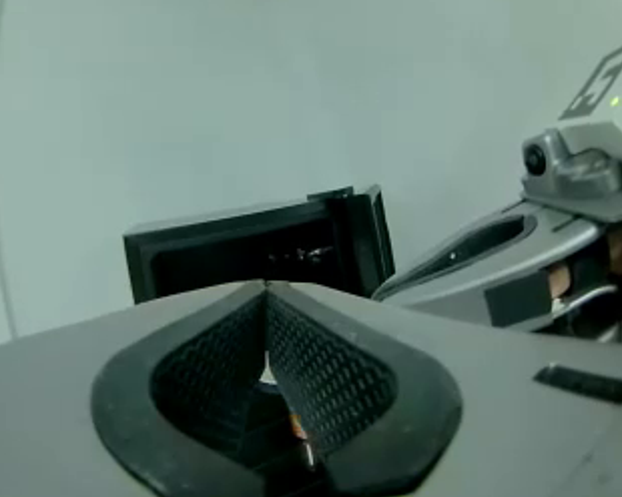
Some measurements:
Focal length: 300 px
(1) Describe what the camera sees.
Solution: A grey gripper with dark, textured inner pads fills the bottom of the view, its tips meeting. Behind it is a black, box-like object with a dark interior, in front of a plain pale wall. On the right is part of another grey robot arm with a small camera mounted on it.
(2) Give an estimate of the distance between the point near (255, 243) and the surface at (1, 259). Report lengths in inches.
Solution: 22.7 inches
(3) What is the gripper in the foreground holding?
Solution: Nothing that can be seen.
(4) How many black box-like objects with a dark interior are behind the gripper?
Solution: There is one.
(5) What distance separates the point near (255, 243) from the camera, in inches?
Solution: 19.7 inches
